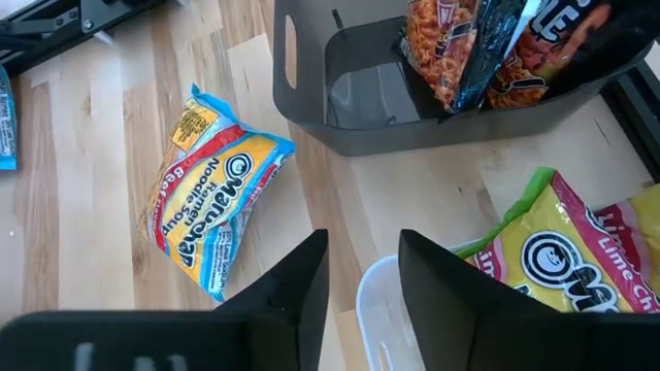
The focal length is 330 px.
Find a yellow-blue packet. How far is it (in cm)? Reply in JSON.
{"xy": [211, 201], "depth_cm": 24.2}
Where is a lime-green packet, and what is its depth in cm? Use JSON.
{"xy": [562, 258], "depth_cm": 13.4}
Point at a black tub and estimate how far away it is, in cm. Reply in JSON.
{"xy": [413, 98], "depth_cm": 26.6}
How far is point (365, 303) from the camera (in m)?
0.237
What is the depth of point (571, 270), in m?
0.132
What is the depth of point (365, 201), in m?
0.257
